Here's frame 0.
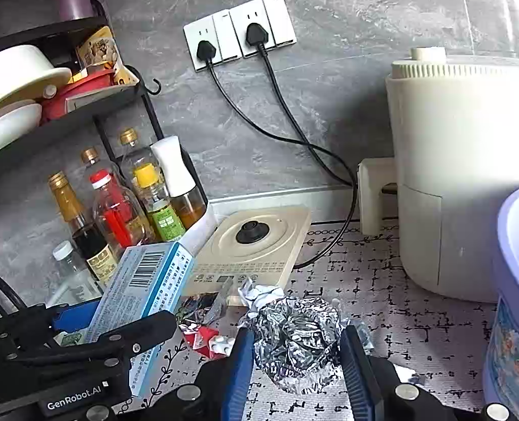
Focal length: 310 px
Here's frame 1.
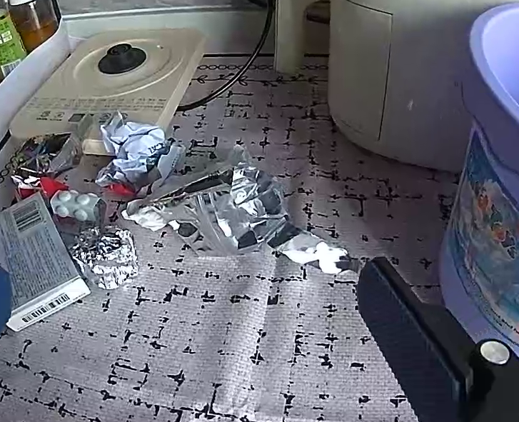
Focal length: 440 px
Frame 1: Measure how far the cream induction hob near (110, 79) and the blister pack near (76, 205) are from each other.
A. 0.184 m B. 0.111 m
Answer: A. 0.184 m
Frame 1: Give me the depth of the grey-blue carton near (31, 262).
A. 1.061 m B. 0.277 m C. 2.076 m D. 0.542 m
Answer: B. 0.277 m
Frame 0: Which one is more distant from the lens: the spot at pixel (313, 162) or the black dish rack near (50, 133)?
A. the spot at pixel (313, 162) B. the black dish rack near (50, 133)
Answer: A. the spot at pixel (313, 162)
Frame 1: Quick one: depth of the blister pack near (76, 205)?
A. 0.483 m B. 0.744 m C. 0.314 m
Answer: C. 0.314 m
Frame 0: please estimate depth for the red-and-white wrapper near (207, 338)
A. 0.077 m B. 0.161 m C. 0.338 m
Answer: C. 0.338 m
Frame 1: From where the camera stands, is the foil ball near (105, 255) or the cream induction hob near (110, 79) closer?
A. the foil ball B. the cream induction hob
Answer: A. the foil ball
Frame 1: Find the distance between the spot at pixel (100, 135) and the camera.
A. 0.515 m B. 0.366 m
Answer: B. 0.366 m
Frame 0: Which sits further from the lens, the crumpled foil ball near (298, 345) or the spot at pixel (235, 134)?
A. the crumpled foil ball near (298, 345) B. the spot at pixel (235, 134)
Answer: B. the spot at pixel (235, 134)
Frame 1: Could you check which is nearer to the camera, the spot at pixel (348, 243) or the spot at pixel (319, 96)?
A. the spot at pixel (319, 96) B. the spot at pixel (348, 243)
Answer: B. the spot at pixel (348, 243)
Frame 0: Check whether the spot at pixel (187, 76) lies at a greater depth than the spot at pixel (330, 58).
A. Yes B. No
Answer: A. Yes
